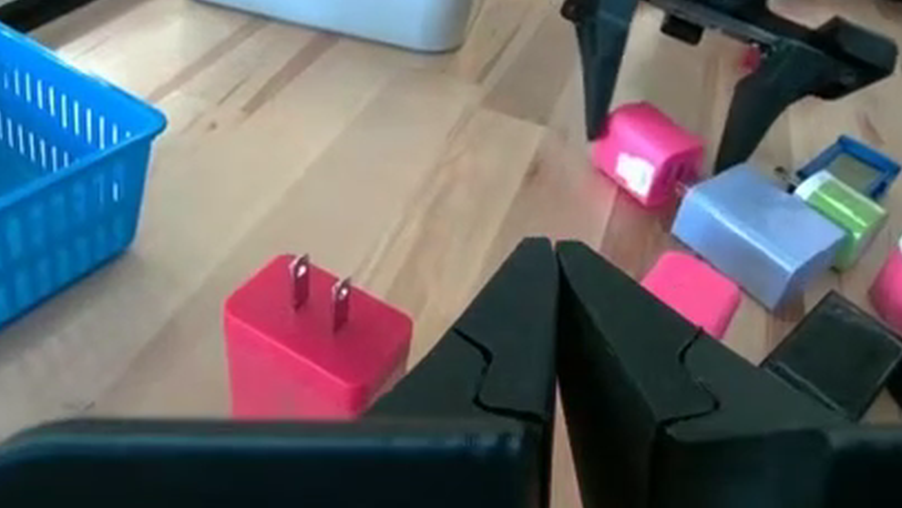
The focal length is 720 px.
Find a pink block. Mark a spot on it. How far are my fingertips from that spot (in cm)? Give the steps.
Where the fingertips would meet: pixel (552, 286), depth ≈ 11.0 cm
Pink block: pixel (685, 282), depth ≈ 25.2 cm
Ahead = object depth - fingertip depth = 25.2 - 11.0 = 14.2 cm
Right of the fingertips ≈ 6.0 cm
Down from the fingertips ≈ 2.4 cm
Distance = √(ahead² + right² + down²) = √(14.2² + 6.0² + 2.4²) = 15.6 cm
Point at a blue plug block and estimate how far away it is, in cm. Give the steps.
Location: (750, 227)
Edges: (696, 184), (815, 277)
Apparent size = √((815 - 696)² + (277 - 184)²) = 151 px
Physical size ≈ 6.1 cm
Distance from the camera = focal length · physical size / apparent size = 720 · 6.1 / 151 = 29.1 cm
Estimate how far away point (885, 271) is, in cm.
30.4
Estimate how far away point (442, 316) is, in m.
0.267
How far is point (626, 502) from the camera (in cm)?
7.0
